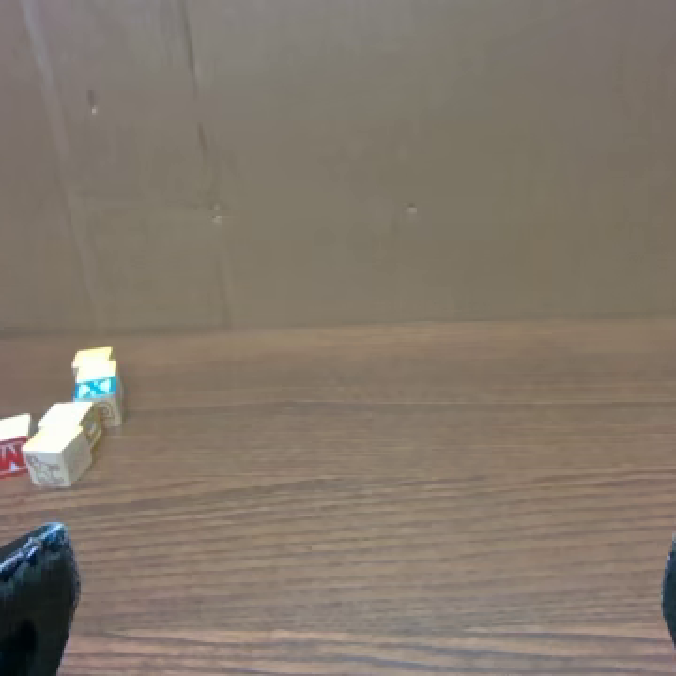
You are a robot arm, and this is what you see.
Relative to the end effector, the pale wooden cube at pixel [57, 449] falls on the left.
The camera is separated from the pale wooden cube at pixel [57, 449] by 40.4 cm.
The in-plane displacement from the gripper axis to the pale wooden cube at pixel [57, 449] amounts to 20.8 cm left and 16.6 cm down.
